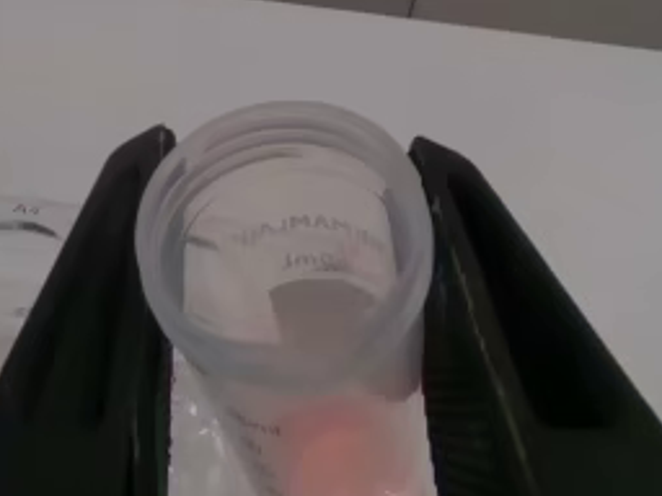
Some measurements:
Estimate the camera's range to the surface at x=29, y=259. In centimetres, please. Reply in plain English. Roughly 17.7 cm from the viewpoint.
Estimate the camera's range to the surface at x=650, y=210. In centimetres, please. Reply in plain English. Roughly 29.9 cm from the viewpoint.
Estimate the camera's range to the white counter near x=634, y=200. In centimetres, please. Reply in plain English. Roughly 30.1 cm from the viewpoint.
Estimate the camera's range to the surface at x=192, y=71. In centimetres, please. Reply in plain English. Roughly 30.7 cm from the viewpoint.
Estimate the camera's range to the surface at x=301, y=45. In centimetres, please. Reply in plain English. Roughly 32.3 cm from the viewpoint.
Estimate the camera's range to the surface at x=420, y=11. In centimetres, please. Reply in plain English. Roughly 119.0 cm from the viewpoint.
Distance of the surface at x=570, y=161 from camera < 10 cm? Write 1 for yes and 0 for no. 0
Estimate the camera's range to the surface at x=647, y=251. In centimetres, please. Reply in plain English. The camera is 28.8 cm from the surface at x=647, y=251.
